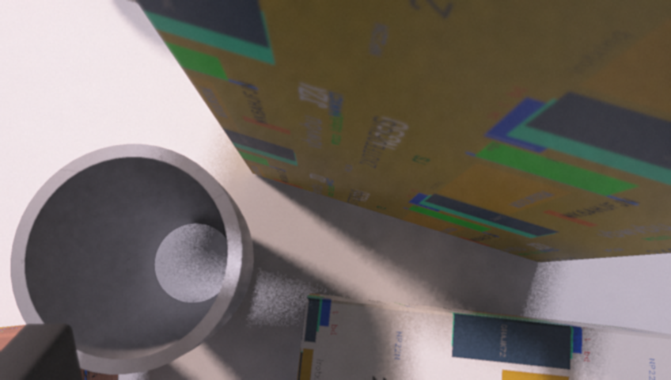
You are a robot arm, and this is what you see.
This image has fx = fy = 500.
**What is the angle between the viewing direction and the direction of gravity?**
Approx. 10°

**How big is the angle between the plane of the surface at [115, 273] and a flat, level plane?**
Approx. 79°

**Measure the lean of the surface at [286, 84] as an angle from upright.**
Approx. 0°

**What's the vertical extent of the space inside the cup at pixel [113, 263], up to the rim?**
Approx. 63 millimetres

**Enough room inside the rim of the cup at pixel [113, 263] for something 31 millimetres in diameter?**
Yes

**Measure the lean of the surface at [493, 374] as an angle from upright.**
Approx. 90°

